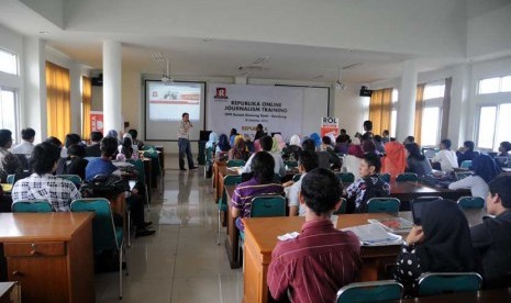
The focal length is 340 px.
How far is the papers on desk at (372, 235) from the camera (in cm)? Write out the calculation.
Edges: (343, 229), (402, 241)
True size ≈ 37.2 cm
Size in the image = sqrt((402 - 343)^2 + (241 - 229)^2) = 60 px
Distance from the camera = focal length * true size / size in the image = 340 * 37.2 / 60 = 210.8 cm
